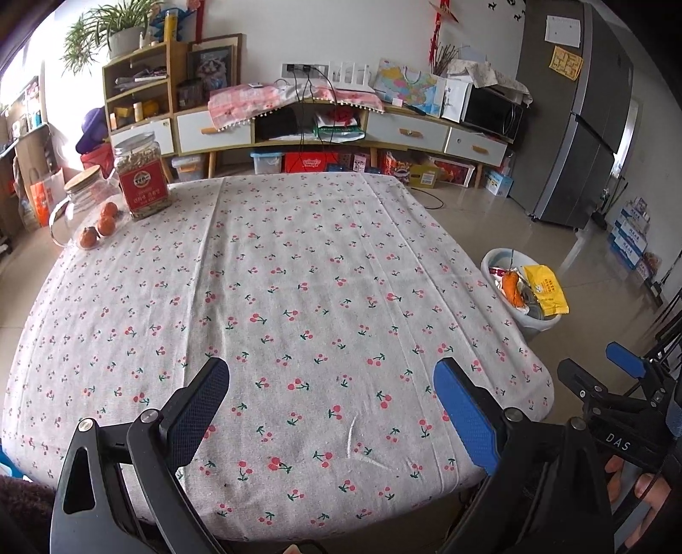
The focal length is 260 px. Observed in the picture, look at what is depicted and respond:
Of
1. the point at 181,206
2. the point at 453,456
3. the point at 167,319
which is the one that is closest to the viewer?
the point at 453,456

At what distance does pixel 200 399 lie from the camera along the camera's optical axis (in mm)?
79

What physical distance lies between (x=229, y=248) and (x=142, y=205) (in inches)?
8.87

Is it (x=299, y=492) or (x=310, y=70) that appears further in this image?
(x=310, y=70)

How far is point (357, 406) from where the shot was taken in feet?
0.696

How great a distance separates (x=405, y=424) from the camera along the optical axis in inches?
7.92

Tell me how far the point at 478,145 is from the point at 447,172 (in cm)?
27.5

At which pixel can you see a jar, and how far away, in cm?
(140, 180), 33.7 cm

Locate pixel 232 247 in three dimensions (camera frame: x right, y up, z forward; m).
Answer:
(-0.142, 0.057, 0.349)

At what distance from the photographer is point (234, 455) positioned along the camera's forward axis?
16.8 cm

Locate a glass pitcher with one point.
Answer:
(81, 196)

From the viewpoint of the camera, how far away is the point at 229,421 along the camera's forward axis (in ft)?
0.620

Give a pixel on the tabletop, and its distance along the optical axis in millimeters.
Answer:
(325,273), 327 millimeters

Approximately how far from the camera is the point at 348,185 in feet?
1.666

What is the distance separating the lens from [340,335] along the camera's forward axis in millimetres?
264

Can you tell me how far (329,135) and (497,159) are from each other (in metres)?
1.101

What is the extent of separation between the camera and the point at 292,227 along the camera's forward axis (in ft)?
1.278

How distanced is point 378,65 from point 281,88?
573mm

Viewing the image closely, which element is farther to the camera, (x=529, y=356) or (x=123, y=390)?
(x=529, y=356)

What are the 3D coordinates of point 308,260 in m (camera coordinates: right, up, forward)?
(-0.032, 0.035, 0.342)
